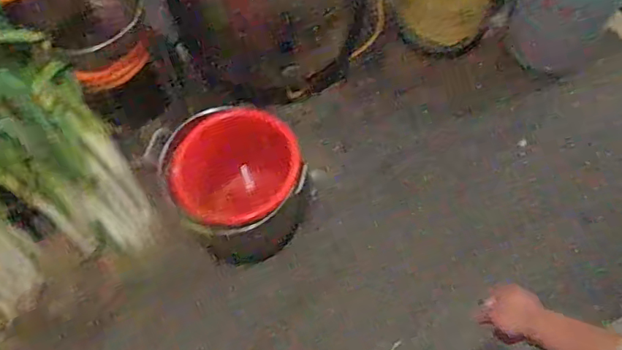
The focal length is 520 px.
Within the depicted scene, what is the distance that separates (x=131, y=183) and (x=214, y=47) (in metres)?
0.504

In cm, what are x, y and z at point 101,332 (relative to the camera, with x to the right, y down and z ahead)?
(-69.1, 52.0, 175.9)

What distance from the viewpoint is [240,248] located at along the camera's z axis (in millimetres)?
1402

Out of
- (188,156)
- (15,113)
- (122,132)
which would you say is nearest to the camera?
(15,113)

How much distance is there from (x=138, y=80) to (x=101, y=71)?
11.0 cm

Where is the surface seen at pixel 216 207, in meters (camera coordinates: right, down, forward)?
(-0.266, 0.094, 1.494)

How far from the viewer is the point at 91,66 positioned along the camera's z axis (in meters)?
1.494

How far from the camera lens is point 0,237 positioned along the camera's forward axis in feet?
4.885

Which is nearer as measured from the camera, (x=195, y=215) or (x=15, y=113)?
(x=15, y=113)

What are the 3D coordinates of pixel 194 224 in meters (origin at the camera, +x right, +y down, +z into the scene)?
(-0.330, 0.141, 1.496)

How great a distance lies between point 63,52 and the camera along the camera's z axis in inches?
55.76

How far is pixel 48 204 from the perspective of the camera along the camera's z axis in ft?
4.945

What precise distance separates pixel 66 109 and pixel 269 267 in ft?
2.304

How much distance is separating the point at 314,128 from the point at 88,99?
70.2cm

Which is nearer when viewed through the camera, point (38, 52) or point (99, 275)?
point (38, 52)

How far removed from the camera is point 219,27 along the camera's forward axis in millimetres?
1597

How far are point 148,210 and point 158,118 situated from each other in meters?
0.317

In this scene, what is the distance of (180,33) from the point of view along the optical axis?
160.4cm

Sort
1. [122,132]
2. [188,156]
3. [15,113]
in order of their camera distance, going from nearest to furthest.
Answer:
[15,113]
[188,156]
[122,132]

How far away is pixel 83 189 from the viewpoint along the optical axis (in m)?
1.583

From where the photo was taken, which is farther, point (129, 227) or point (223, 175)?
point (129, 227)

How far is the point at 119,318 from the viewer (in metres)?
1.753

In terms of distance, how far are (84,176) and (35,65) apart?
374 mm
